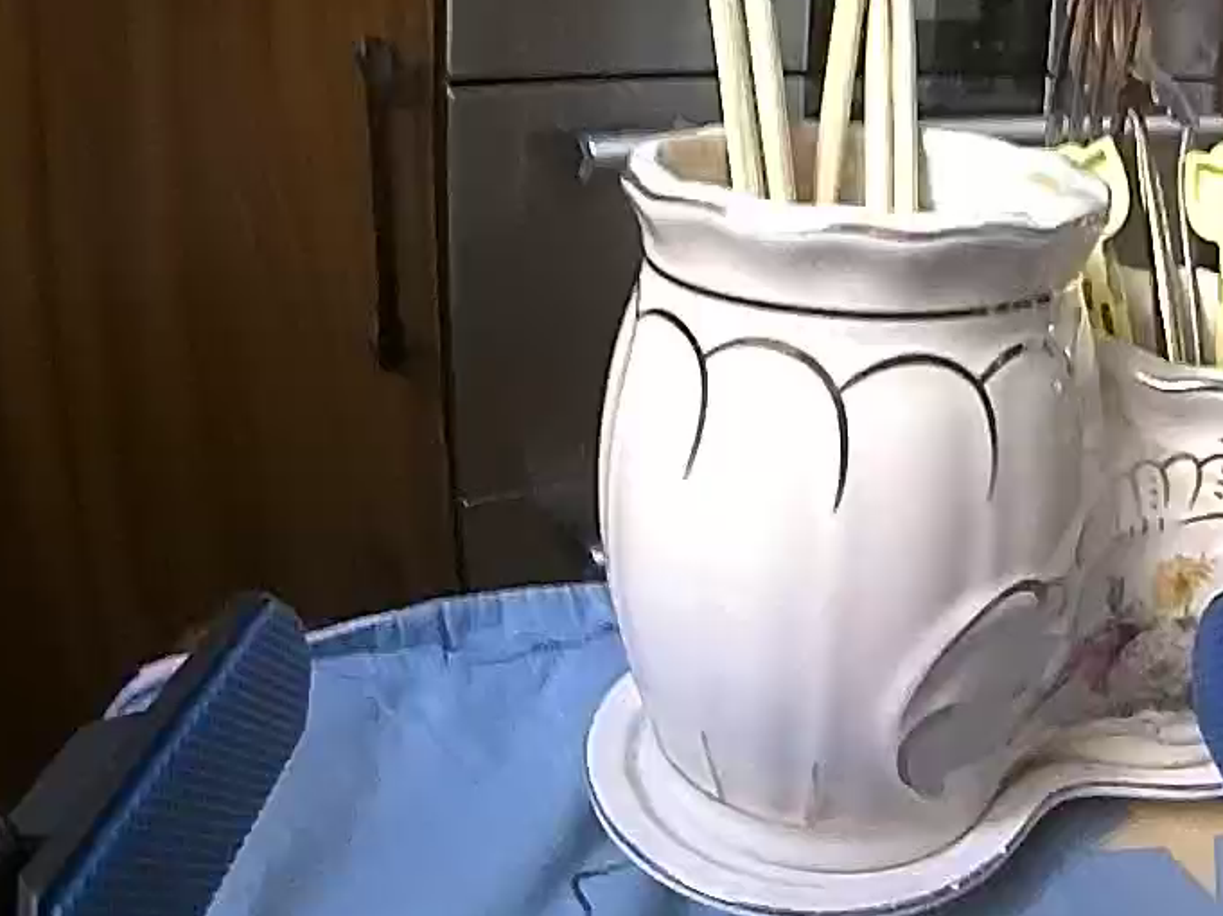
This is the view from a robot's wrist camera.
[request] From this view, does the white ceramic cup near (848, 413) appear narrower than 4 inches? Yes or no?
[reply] yes
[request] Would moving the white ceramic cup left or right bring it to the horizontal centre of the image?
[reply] left
